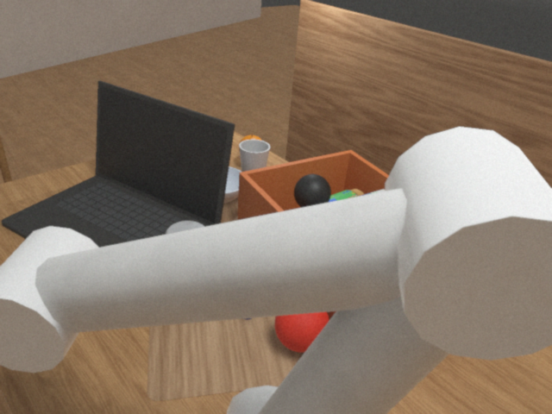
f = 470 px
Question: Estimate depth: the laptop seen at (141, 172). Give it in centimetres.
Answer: Around 94.9 centimetres

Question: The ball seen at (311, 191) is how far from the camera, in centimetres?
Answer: Around 79.9 centimetres

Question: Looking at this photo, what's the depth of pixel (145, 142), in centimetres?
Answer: Around 92.1 centimetres

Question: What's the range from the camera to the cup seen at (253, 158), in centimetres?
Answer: Around 101.1 centimetres

